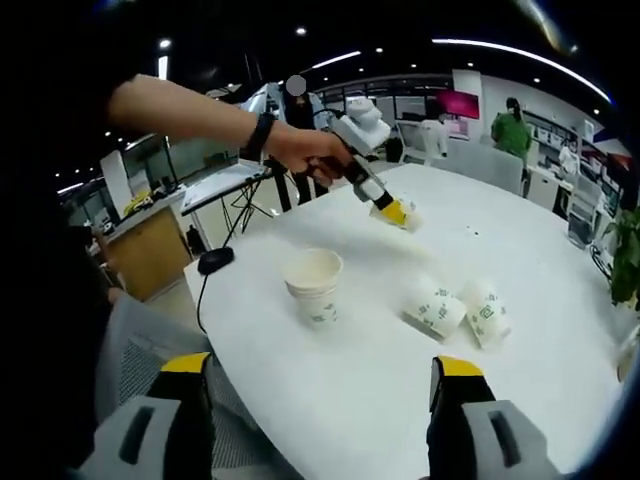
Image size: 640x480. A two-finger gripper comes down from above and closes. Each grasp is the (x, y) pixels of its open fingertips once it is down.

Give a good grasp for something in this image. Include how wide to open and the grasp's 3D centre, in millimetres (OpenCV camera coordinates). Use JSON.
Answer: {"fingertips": [[281, 289], [348, 276]], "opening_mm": 90, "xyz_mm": [-7, 38, 273]}

